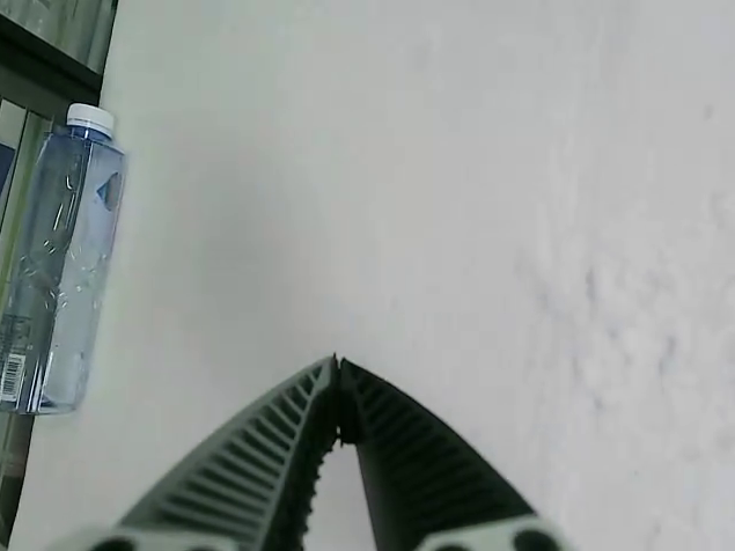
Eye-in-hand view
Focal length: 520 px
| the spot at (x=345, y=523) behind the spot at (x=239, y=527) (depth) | 246 mm. |
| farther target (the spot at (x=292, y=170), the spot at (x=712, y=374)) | The spot at (x=292, y=170). |
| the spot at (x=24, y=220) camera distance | 386 mm. |
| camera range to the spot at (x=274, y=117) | 391 mm. |
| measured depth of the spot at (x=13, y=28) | 384 mm. |
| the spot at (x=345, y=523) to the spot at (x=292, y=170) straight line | 240 mm. |
